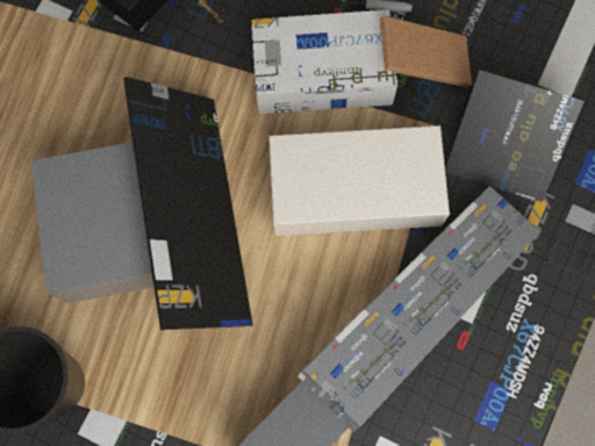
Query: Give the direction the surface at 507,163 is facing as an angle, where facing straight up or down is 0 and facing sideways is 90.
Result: 38 degrees.
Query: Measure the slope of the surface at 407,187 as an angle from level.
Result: 0 degrees.
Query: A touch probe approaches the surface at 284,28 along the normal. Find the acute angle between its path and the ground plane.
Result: 90 degrees.
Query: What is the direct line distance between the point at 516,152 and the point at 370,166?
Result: 11 cm.
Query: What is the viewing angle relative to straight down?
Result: 14 degrees.
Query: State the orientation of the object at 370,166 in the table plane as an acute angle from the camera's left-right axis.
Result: 3 degrees.
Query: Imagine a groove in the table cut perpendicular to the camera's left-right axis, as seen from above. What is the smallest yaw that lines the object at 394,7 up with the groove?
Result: 79 degrees.
